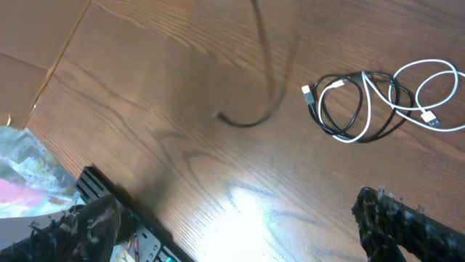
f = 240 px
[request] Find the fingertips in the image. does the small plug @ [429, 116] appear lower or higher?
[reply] Higher.
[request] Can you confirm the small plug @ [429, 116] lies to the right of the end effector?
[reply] Yes.
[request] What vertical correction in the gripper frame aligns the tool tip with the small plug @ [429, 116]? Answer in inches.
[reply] 2.3 inches down.
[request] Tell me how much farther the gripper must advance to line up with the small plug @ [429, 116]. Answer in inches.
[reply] 10.3 inches.
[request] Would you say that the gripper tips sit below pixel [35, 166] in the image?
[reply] Yes.
